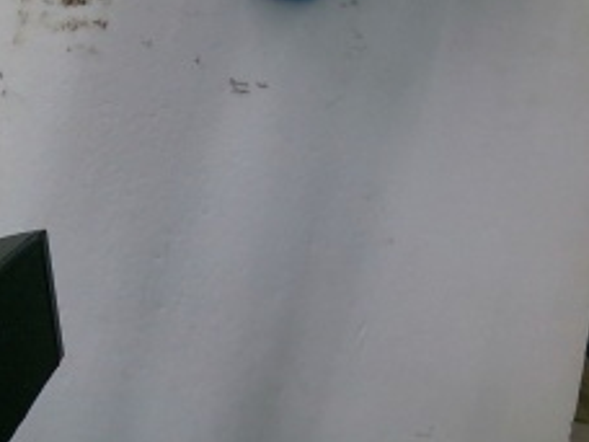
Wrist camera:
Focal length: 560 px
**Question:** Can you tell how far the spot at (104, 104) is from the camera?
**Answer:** The spot at (104, 104) sits about 23.7 cm away.

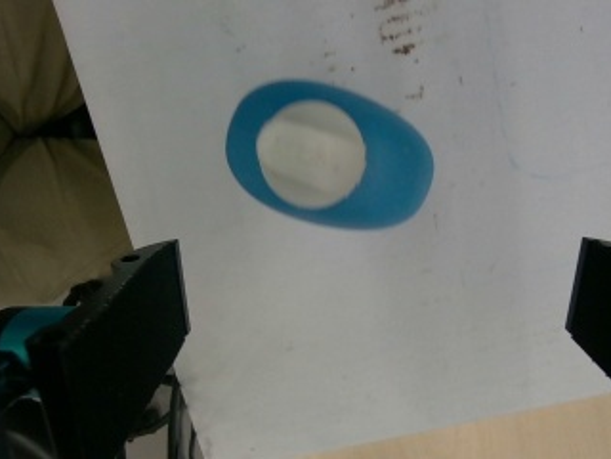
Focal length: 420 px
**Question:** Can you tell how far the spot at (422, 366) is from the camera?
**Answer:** The spot at (422, 366) sits about 34.5 cm away.

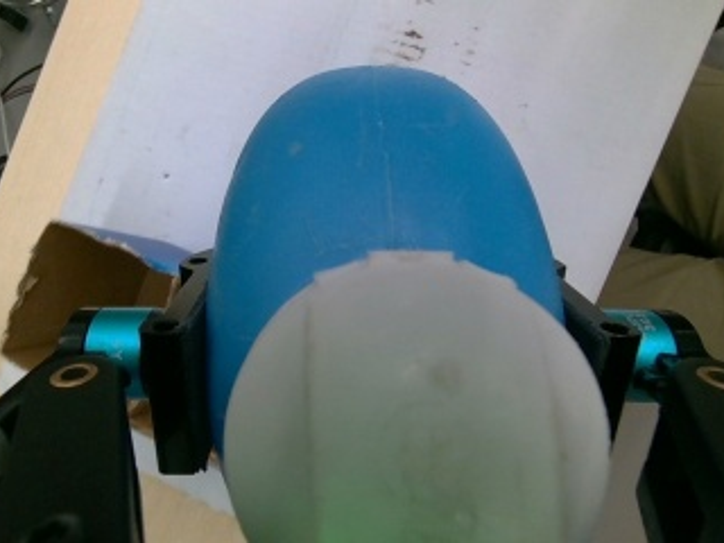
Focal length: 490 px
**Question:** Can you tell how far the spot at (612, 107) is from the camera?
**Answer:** The spot at (612, 107) sits about 44.6 cm away.

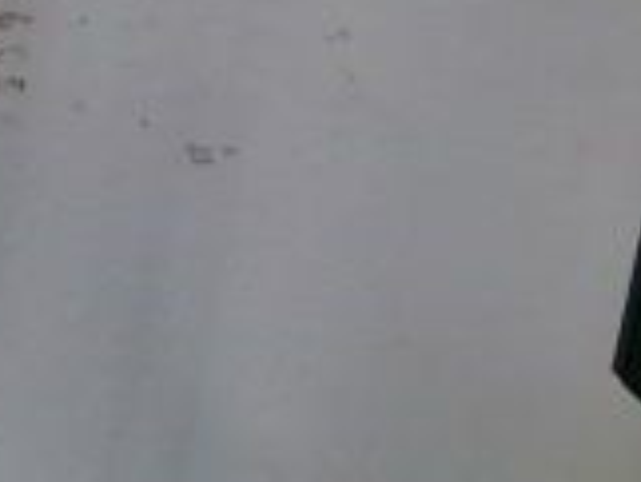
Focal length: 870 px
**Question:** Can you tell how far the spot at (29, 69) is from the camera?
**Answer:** The spot at (29, 69) sits about 27.2 cm away.

